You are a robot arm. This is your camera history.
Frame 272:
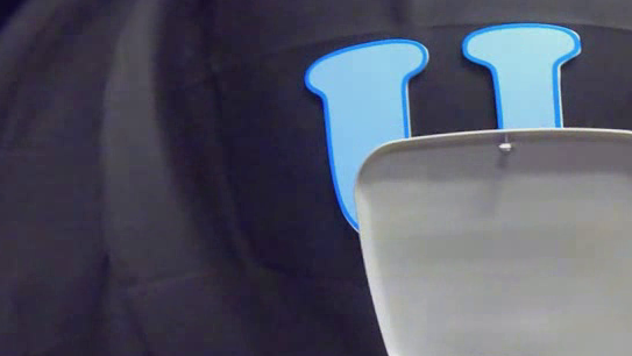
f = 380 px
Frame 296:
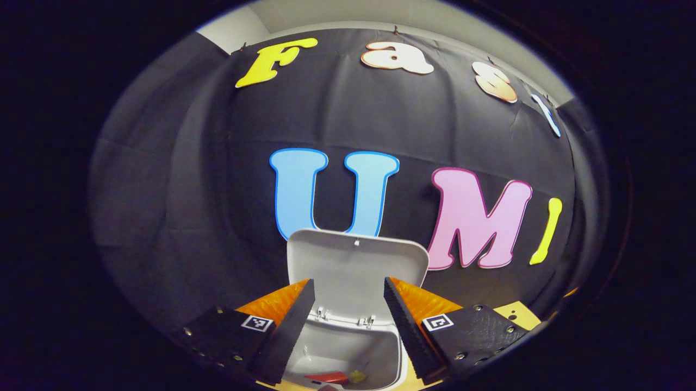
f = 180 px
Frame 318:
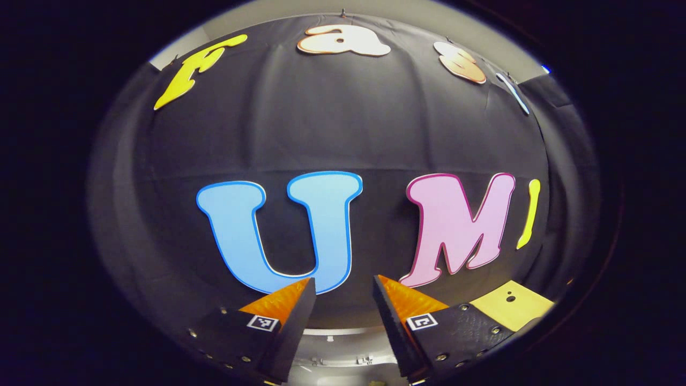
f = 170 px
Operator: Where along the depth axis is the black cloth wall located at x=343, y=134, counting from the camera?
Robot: 298 millimetres
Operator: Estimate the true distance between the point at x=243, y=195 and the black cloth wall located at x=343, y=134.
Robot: 229 millimetres
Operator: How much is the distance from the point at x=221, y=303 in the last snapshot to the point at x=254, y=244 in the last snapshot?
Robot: 314 millimetres
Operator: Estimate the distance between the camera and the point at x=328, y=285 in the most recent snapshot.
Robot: 323 millimetres
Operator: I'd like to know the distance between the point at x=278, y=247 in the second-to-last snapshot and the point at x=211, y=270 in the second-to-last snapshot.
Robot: 368 millimetres
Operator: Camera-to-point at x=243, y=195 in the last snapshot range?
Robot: 284 millimetres
